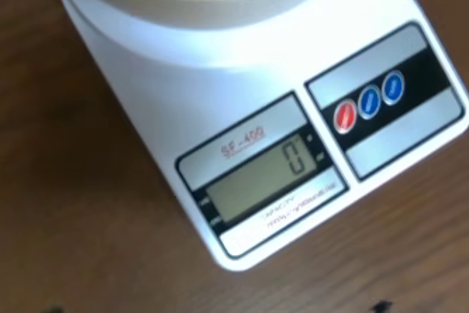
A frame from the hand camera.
| width of the display | 0.7 inches |
| longest extent of the display | 2.0 inches |
